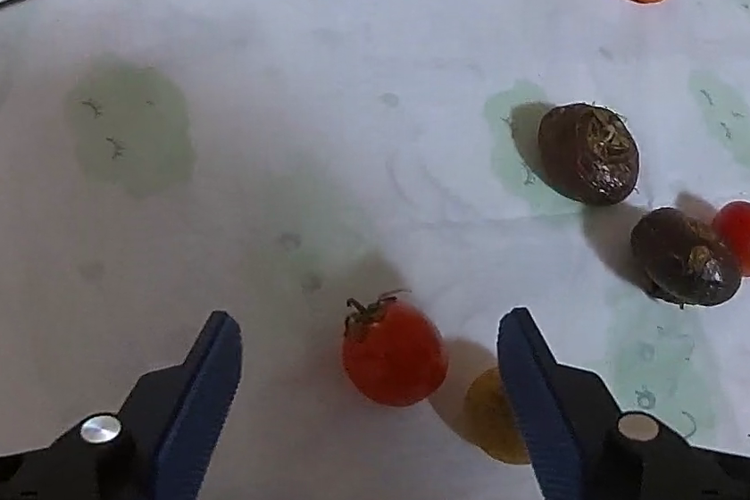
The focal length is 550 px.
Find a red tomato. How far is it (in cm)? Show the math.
Location: (392, 354)
Edges: (342, 357), (442, 344)
Size in the image = √((442 − 342)² + (357 − 344)²) = 101 px
True size ≈ 2.5 cm
Distance from the camera = focal length × true size ÷ size in the image = 550 × 2.5 ÷ 101 = 13.6 cm
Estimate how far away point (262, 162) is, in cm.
18.1
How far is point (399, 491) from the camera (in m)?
0.125
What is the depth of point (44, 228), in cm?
15.4
